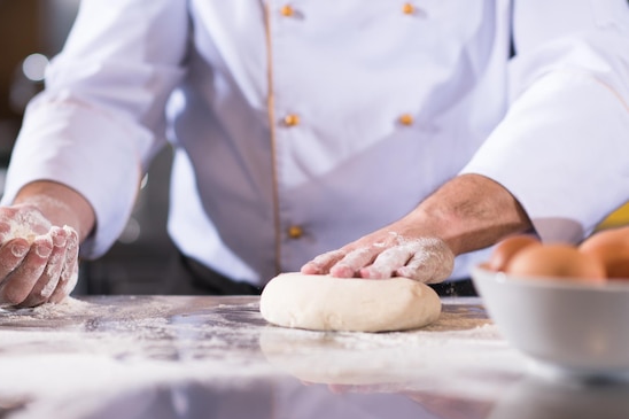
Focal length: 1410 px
Of the raw dough and the brown egg at pixel (556, 263), the one in front from the camera's view is the brown egg.
Seen from the camera, of the spot at (363, 380) and the spot at (575, 22) the further one is the spot at (575, 22).
Out of the spot at (153, 54) and the spot at (412, 326), the one further from the camera is the spot at (153, 54).
The segment joining the spot at (575, 22) and the spot at (363, 380) has a length of 64.0 cm.
